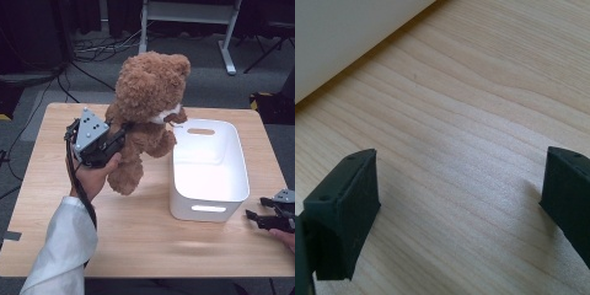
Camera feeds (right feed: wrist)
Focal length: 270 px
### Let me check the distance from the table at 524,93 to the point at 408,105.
roughly 5.8 centimeters

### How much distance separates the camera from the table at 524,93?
roughly 13.4 centimeters

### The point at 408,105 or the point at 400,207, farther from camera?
the point at 408,105

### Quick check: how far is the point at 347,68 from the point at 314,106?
roughly 2.8 centimeters

